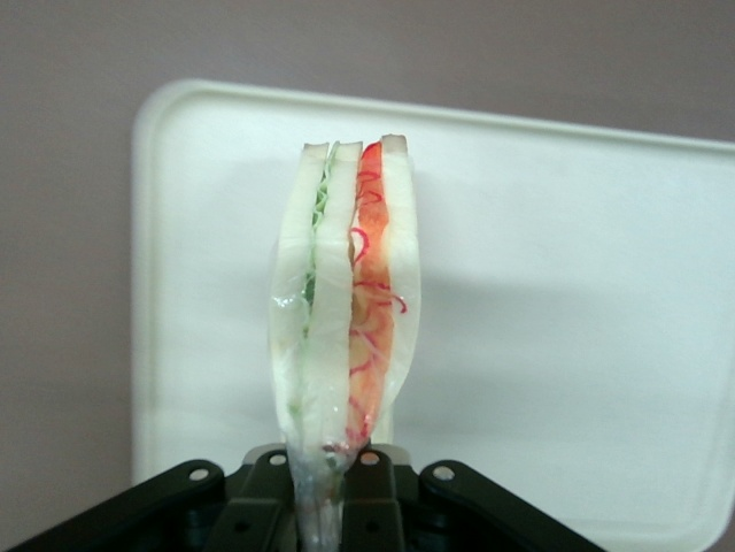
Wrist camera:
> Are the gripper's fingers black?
Yes, the gripper's fingers are black.
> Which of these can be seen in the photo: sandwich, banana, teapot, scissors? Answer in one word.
Sandwich
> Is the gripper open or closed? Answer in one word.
Closed
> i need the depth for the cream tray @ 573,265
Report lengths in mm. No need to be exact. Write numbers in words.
two hundred sixty-four millimetres
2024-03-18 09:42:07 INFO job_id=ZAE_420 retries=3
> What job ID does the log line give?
The job ID is ZAE_420.
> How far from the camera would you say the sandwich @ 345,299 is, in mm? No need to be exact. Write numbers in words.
one hundred thirty-four millimetres
